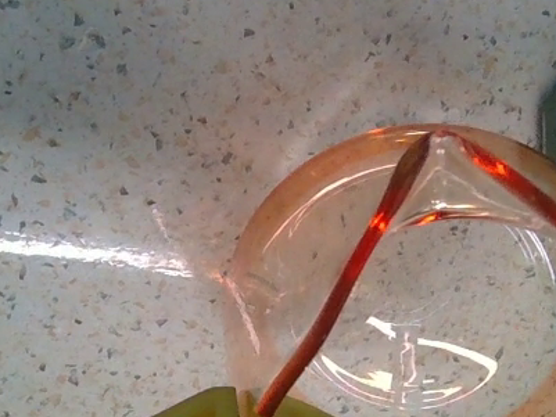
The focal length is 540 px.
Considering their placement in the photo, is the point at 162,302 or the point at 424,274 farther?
the point at 424,274

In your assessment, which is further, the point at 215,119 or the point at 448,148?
the point at 448,148

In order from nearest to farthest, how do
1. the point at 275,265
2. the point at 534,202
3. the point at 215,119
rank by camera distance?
1. the point at 215,119
2. the point at 275,265
3. the point at 534,202

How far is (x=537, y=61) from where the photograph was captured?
178 millimetres

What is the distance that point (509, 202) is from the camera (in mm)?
197

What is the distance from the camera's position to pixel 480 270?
20.2 centimetres

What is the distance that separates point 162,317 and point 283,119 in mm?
72

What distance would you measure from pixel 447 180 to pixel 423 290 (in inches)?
1.58

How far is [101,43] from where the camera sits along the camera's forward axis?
13.6cm

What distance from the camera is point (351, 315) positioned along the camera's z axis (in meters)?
0.192

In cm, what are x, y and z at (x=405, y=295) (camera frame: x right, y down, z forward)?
(4.5, 3.1, 19.5)

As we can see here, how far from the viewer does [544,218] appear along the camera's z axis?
20.5 cm

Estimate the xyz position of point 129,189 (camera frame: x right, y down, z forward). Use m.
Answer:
(-0.042, -0.005, 0.151)

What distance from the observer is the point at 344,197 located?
176mm

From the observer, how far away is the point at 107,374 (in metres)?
0.169

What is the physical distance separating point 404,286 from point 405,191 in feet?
0.112

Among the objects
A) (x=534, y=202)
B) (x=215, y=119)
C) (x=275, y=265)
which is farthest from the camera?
(x=534, y=202)

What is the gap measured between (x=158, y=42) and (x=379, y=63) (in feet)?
0.211

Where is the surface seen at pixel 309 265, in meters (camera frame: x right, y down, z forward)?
(0.010, 0.019, 0.179)

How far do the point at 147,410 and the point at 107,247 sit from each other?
0.063 m

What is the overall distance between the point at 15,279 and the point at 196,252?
0.053 meters

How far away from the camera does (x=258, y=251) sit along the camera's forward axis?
17.1 cm

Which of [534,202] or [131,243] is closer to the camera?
[131,243]
